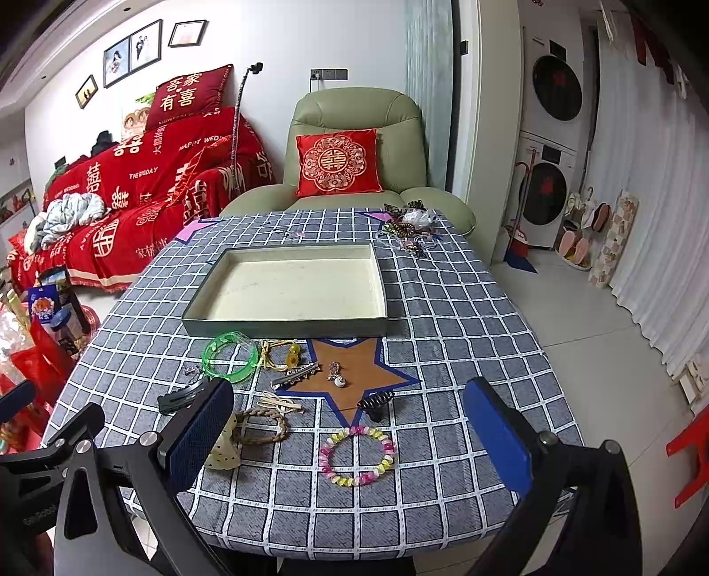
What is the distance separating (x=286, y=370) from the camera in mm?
318

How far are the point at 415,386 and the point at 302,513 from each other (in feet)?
0.608

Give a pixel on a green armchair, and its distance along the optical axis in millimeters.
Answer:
(403, 155), 1258 millimeters

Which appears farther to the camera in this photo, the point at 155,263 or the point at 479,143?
the point at 479,143

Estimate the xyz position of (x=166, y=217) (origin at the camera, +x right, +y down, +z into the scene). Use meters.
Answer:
(-0.905, -0.428, 1.098)

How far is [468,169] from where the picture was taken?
117.7 cm

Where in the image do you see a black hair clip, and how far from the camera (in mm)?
(177, 398), 270 mm

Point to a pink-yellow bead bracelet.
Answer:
(356, 456)

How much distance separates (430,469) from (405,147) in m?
1.448

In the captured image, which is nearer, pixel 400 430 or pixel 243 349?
pixel 400 430

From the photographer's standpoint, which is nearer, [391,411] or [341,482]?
[341,482]

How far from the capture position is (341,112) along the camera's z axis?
122.5cm

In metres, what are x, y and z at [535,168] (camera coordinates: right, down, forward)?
(1.250, -0.897, 1.330)

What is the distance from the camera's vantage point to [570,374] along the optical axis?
0.913 metres

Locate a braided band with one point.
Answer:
(262, 425)

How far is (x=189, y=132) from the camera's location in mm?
1325

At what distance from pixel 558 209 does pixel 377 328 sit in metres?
2.098

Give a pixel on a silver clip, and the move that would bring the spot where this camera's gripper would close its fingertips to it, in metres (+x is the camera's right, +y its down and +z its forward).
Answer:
(294, 375), offset (-0.063, 0.048, 0.177)

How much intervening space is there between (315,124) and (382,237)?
1116 mm

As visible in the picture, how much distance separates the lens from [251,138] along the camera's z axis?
1.505 m

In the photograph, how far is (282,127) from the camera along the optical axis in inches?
62.96

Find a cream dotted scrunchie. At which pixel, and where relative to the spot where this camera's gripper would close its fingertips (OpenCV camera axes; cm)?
(223, 448), offset (-11.9, 10.2, 8.5)

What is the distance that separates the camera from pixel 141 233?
109.2 centimetres
